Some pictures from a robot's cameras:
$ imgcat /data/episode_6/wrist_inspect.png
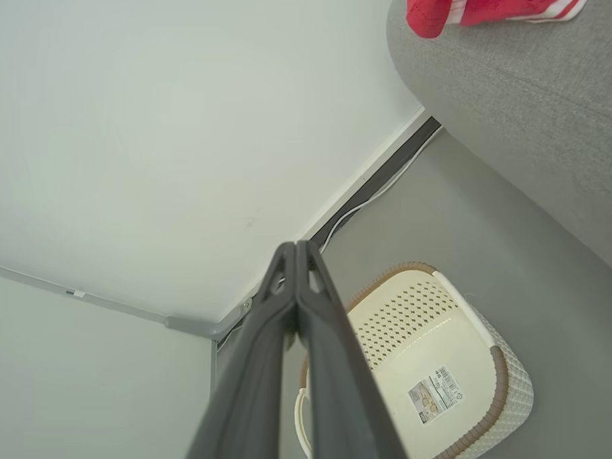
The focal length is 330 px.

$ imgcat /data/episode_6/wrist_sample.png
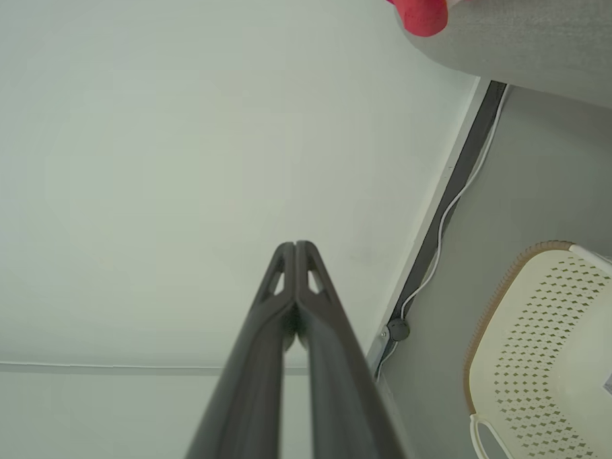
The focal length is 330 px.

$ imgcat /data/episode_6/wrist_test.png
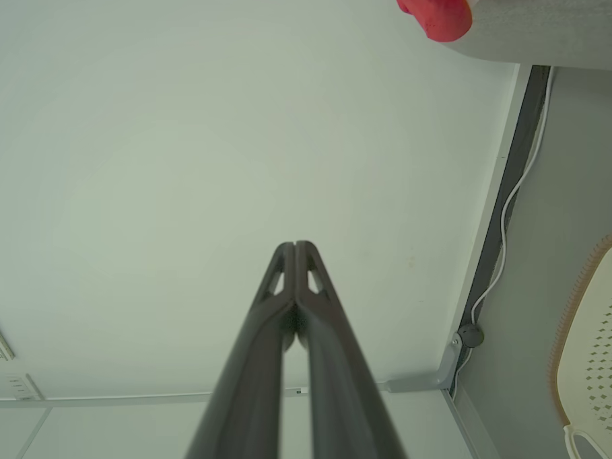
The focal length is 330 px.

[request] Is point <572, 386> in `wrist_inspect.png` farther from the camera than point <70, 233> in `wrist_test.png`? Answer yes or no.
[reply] no
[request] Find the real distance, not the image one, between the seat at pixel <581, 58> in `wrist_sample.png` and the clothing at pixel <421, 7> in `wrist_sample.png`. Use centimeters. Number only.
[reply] 9.6
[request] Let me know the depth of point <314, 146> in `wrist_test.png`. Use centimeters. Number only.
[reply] 58.6
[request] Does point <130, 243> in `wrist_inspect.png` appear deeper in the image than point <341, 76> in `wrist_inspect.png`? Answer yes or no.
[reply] yes
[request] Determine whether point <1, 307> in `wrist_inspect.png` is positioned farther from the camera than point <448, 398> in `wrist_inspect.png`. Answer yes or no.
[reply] yes
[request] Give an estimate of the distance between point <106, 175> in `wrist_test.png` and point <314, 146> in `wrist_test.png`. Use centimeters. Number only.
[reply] 37.7
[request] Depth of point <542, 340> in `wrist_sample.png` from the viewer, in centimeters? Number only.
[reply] 44.8
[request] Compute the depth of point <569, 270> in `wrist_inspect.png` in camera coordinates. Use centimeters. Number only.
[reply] 40.6
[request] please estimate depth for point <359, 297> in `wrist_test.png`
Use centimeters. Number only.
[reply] 76.4
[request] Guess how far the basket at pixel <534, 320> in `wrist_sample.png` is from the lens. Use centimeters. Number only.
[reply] 43.3
